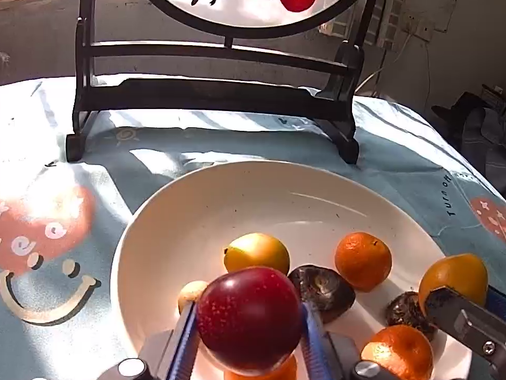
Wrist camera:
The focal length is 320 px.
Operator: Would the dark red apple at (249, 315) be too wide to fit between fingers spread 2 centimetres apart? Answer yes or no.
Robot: yes
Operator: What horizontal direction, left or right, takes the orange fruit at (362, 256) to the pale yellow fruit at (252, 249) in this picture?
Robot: left
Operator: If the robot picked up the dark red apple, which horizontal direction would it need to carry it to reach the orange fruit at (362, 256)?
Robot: right
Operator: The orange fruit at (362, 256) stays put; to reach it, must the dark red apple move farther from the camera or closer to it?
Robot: farther
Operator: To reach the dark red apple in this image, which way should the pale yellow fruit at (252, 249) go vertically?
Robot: down
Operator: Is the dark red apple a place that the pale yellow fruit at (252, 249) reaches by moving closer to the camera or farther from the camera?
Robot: closer
